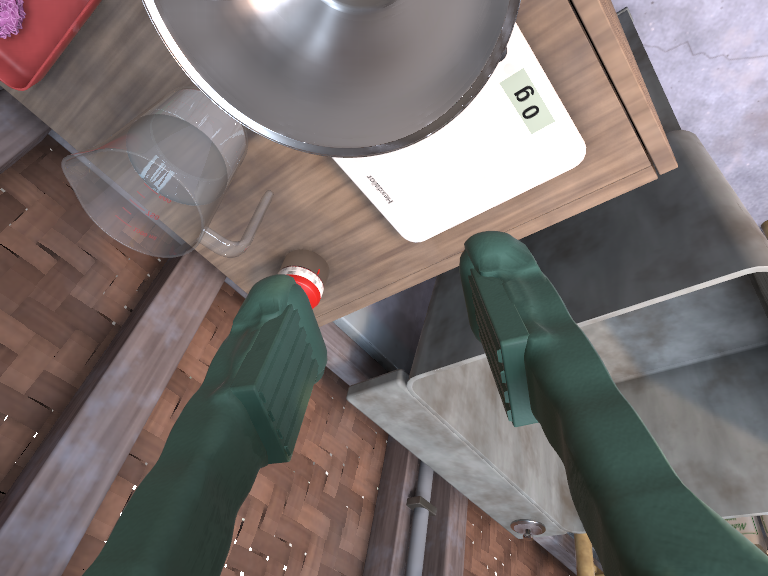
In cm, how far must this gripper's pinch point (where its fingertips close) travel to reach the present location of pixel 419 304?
101.3

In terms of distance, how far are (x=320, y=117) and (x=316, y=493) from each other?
62.2 centimetres

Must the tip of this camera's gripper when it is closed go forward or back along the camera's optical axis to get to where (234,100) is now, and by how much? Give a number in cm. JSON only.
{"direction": "forward", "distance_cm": 28.7}

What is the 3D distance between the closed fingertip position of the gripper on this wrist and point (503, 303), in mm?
38

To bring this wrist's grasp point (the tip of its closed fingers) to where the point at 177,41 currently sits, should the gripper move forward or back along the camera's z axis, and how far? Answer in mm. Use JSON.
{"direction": "forward", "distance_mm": 257}

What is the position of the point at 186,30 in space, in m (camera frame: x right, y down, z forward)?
(-0.149, -0.194, 0.400)

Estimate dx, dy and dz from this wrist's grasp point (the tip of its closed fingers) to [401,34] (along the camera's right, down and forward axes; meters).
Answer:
(0.014, -0.222, 0.319)

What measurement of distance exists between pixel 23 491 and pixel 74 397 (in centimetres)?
12.6

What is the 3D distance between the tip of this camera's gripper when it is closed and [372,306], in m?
0.869

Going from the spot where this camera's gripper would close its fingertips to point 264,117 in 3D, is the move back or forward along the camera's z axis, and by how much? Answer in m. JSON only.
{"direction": "forward", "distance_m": 0.297}

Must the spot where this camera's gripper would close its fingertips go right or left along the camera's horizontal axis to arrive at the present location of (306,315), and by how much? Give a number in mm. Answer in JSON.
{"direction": "left", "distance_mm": 21}

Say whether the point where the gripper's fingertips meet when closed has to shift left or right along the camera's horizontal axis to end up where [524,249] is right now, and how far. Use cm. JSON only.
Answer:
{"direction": "right", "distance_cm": 3.0}

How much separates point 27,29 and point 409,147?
0.401 m

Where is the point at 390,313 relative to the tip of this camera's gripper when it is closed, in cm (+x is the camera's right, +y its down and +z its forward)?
(1.1, 4.5, 90.8)

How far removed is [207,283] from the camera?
74.5cm

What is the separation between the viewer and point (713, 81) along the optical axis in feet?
4.012

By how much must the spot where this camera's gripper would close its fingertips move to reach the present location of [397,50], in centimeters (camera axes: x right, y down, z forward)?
(1.0, -21.0, 32.2)

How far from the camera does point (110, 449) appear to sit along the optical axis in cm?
56.6

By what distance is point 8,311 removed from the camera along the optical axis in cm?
59.7

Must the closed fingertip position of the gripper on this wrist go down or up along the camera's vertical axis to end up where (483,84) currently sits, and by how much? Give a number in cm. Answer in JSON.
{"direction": "up", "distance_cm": 14.7}
